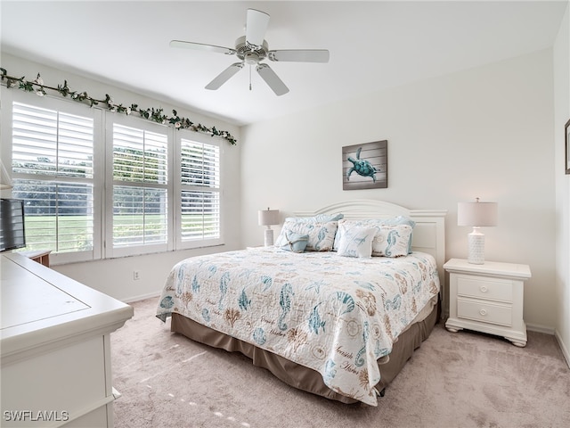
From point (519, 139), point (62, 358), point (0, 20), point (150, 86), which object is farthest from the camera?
point (150, 86)

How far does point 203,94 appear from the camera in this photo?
385 cm

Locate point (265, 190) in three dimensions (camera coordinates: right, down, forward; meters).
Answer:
(-0.32, -0.39, 4.96)

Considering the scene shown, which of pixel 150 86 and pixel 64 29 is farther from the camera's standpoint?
pixel 150 86

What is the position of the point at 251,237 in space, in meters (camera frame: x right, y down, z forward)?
(-0.58, 0.41, 5.16)

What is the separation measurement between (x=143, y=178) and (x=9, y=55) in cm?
169

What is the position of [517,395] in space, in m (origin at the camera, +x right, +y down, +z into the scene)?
(1.44, 1.13, 1.85)

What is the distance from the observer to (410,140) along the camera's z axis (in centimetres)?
355

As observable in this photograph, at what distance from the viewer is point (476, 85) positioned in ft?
10.3

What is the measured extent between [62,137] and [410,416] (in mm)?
3982

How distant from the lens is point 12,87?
9.53ft

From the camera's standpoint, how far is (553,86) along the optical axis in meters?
2.77

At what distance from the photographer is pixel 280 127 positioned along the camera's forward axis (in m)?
4.77

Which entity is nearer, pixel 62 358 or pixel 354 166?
pixel 62 358

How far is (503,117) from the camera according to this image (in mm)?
3002

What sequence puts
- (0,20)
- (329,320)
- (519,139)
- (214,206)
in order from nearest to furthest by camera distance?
(329,320) < (0,20) < (519,139) < (214,206)

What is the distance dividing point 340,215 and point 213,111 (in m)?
2.51

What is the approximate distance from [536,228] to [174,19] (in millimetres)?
3705

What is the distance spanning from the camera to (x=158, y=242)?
4078 mm

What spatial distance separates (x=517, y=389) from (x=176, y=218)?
158 inches

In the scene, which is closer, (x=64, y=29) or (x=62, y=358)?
(x=62, y=358)

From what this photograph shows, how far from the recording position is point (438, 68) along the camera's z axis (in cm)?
316

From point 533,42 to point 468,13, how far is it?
92 centimetres
